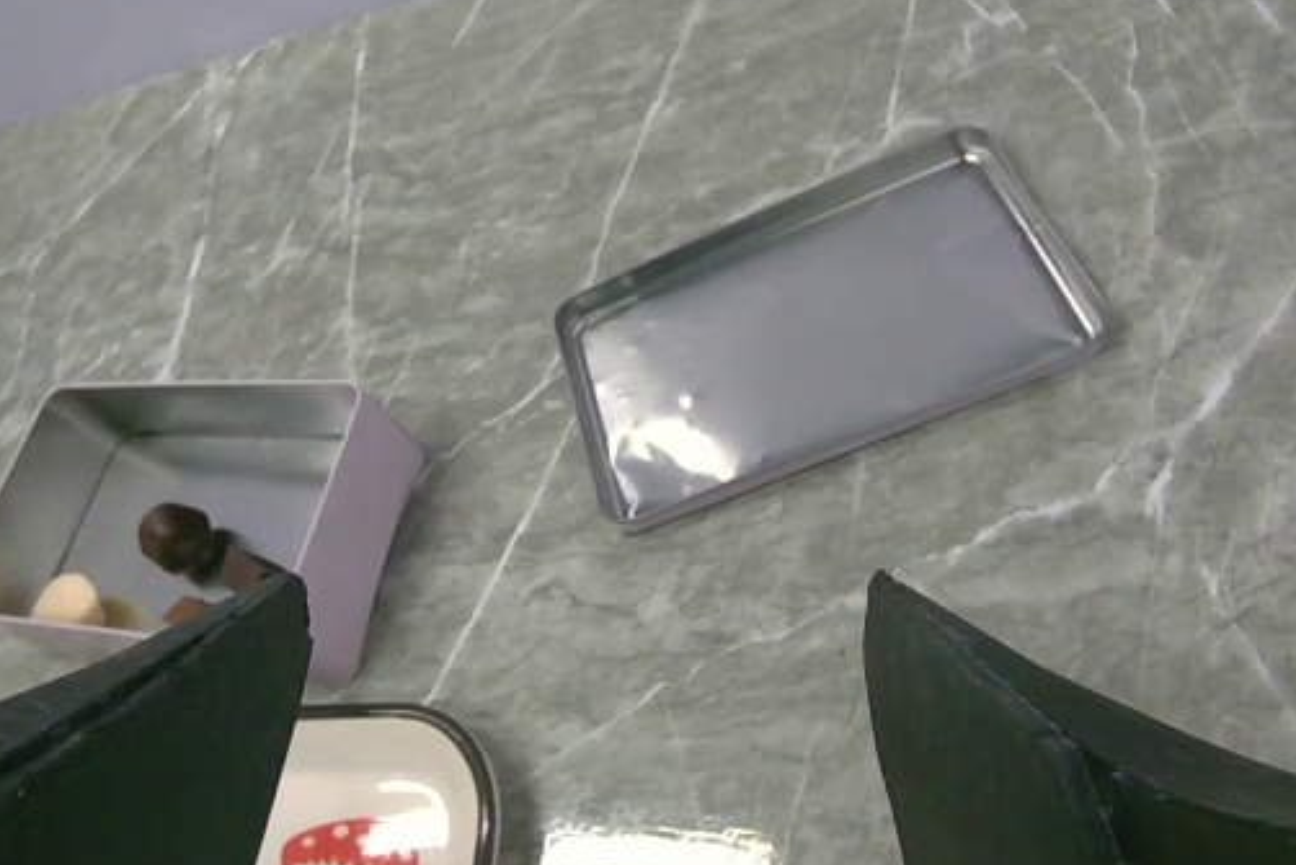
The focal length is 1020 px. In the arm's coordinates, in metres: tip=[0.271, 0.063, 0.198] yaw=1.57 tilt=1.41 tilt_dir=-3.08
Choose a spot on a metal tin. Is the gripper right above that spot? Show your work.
Metal tin: pixel (300, 468)
Going straight down, the gripper lands at: (844, 836)
Error right in the picture: about -0.227 m
Error up in the picture: about 0.175 m
Picture right, in the arm's axes = (cos(yaw), sin(yaw)) = (cos(1.57), sin(1.57)) = (0.001, 1.000)
Picture up, in the arm's axes = (-sin(yaw), cos(yaw)) = (-1.000, 0.001)
Move = error right * picture right + error up * picture up = -0.227 * (0.001, 1.000) + 0.175 * (-1.000, 0.001) = (-0.175, -0.227) m
Target = tip + move = (0.271, 0.063) + (-0.175, -0.227) = (0.096, -0.164) m
Length of the move = sqrt((-0.175)^2 + (-0.227)^2) = 0.287 m
Lined up (within 0.02 m)? 0.287 >= 0.02, so no
